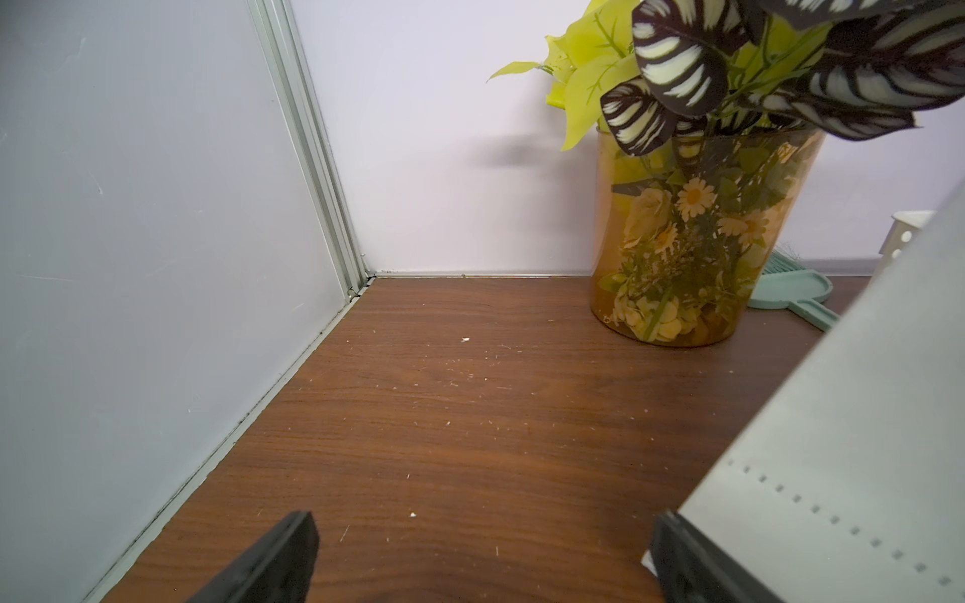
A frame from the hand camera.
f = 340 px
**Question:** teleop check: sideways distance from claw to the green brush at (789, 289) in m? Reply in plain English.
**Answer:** Compared with the fingertips, the green brush at (789, 289) sits off to the side by 0.335 m right.

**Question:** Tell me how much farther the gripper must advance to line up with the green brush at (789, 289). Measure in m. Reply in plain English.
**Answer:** Projected onto the approach axis, the distance from the fingertips to the green brush at (789, 289) comes to 0.285 m.

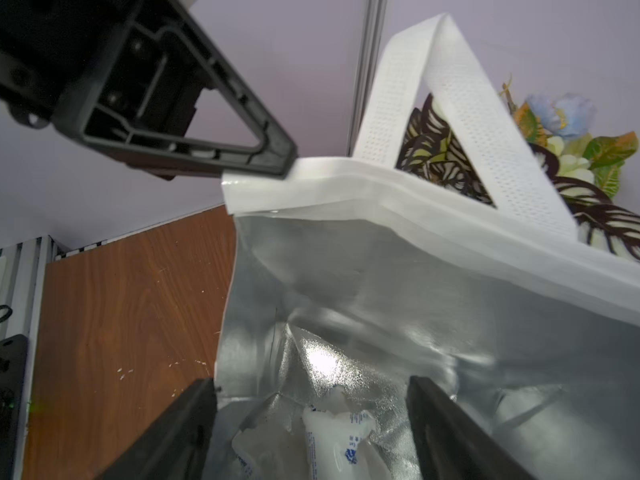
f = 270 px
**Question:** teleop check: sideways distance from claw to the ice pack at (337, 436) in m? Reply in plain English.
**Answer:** Compared with the fingertips, the ice pack at (337, 436) sits off to the side by 0.033 m right.

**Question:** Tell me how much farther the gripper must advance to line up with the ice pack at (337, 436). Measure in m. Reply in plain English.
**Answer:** Projected onto the approach axis, the distance from the fingertips to the ice pack at (337, 436) comes to 0.092 m.

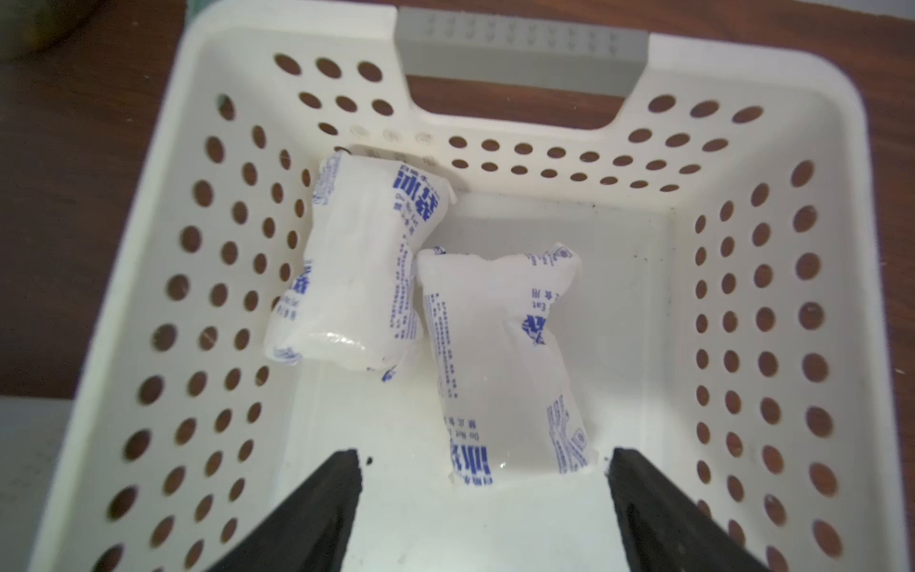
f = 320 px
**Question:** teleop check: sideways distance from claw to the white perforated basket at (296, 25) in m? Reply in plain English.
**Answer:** Compared with the fingertips, the white perforated basket at (296, 25) sits off to the side by 0.062 m left.

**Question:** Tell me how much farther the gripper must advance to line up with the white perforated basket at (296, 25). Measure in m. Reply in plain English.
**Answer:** Projected onto the approach axis, the distance from the fingertips to the white perforated basket at (296, 25) comes to 0.073 m.

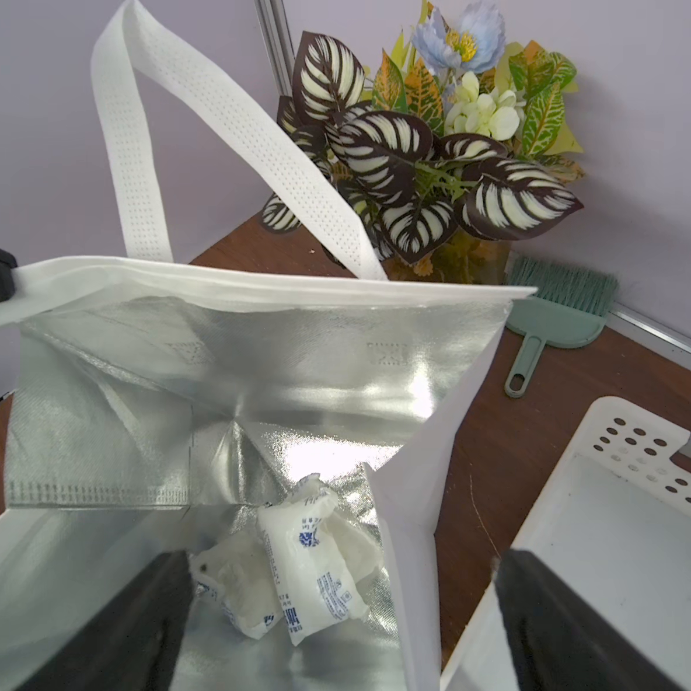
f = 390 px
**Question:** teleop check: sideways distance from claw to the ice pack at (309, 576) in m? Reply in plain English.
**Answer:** Compared with the fingertips, the ice pack at (309, 576) sits off to the side by 0.015 m left.

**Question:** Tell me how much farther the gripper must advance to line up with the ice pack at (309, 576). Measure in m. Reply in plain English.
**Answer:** Projected onto the approach axis, the distance from the fingertips to the ice pack at (309, 576) comes to 0.138 m.

